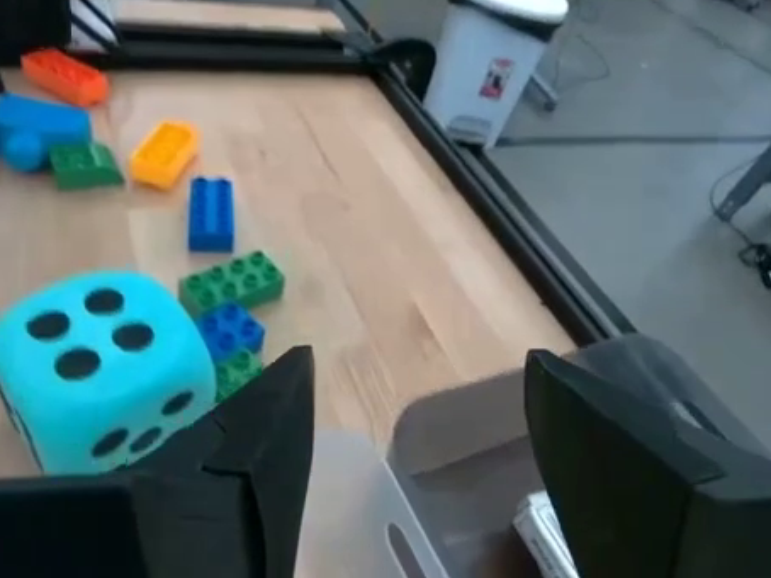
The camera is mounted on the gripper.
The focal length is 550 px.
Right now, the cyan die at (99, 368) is 17.7 centimeters from the gripper tips.
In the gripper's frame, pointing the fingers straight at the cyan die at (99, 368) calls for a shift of 12.7 centimeters to the left and 6.2 centimeters down.
